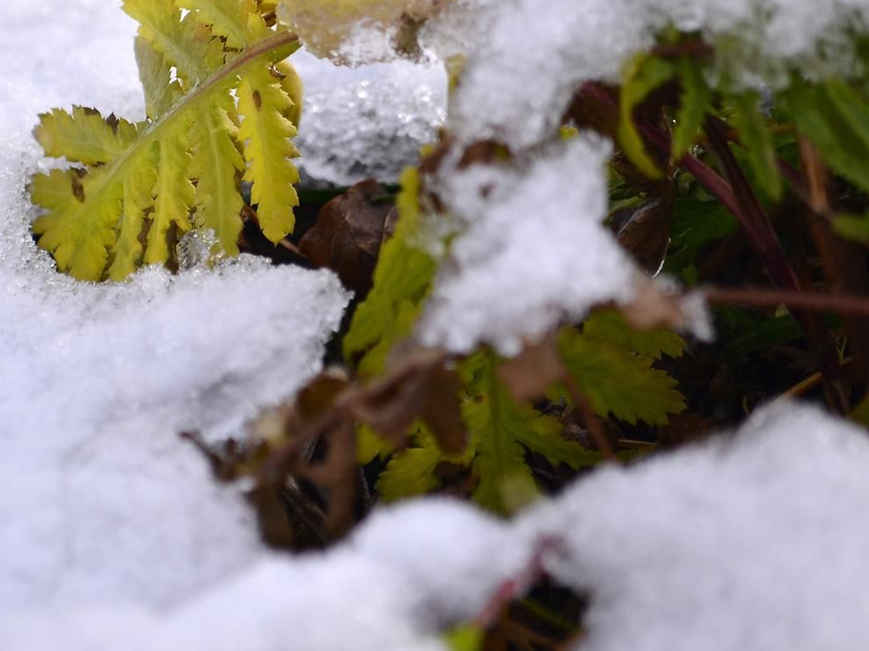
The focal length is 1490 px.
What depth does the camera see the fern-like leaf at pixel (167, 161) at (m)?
0.268 m, roughly.
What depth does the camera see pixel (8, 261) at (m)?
0.282 m, roughly.
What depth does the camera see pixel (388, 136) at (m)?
0.333 m, roughly.
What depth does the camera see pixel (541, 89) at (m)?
0.218 m, roughly.
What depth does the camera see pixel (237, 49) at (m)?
0.270 m, roughly.
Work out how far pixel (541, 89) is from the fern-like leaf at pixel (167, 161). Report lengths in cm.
I'd say 7.7 cm.
